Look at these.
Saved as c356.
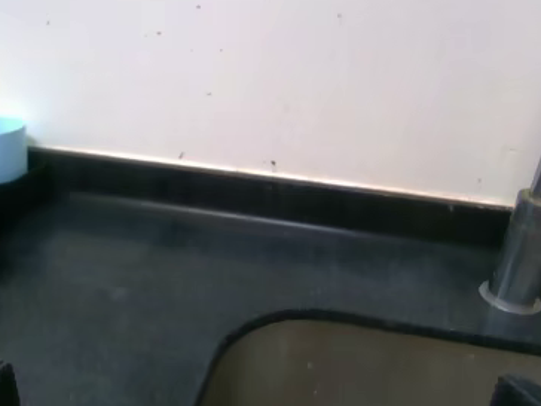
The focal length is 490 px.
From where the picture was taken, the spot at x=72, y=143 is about 53 centimetres away.
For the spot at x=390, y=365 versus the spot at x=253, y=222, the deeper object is the spot at x=253, y=222.
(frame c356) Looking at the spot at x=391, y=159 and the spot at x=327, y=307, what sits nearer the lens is the spot at x=327, y=307.
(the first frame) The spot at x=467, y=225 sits 46 centimetres from the camera.
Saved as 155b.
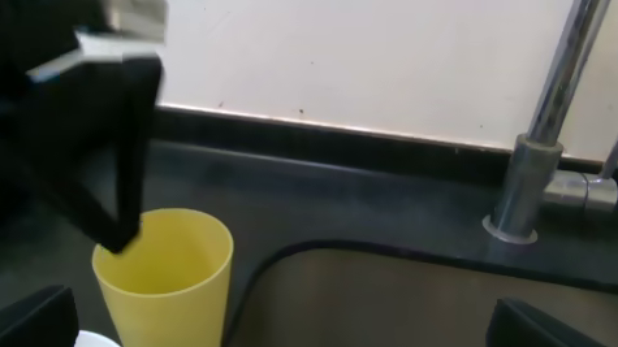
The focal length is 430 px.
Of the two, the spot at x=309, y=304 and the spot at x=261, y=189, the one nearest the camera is the spot at x=309, y=304.
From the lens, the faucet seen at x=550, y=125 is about 35 centimetres away.
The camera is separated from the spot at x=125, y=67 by 16 centimetres.
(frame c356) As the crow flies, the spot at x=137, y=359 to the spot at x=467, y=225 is 32 centimetres.
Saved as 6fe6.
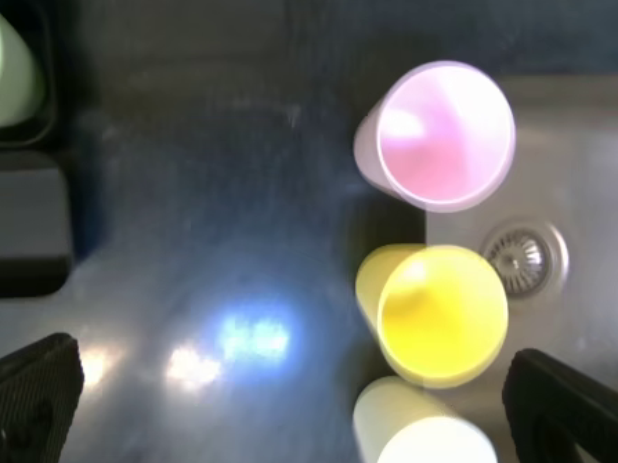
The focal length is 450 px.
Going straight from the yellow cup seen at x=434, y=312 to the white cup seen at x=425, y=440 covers 8 centimetres.
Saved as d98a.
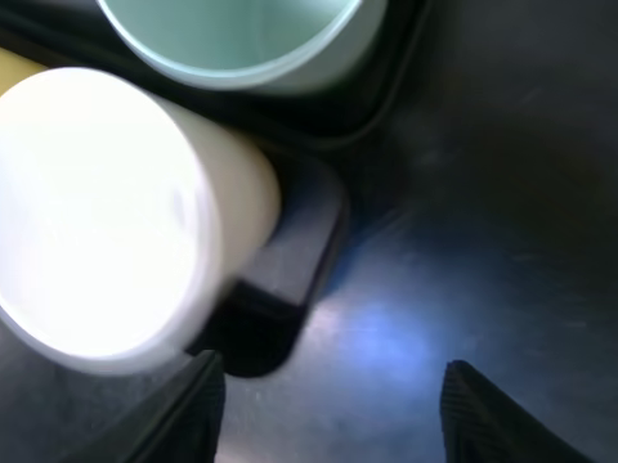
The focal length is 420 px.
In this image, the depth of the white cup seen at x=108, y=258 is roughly 12 centimetres.
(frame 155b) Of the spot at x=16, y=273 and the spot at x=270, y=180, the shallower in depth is the spot at x=16, y=273.
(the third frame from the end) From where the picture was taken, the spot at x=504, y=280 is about 35 centimetres away.
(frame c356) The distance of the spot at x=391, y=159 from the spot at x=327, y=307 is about 17 centimetres.
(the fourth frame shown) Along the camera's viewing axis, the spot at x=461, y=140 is 18 centimetres out.
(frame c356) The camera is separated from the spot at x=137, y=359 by 31 centimetres.
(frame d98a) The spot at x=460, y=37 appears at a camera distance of 17 centimetres.
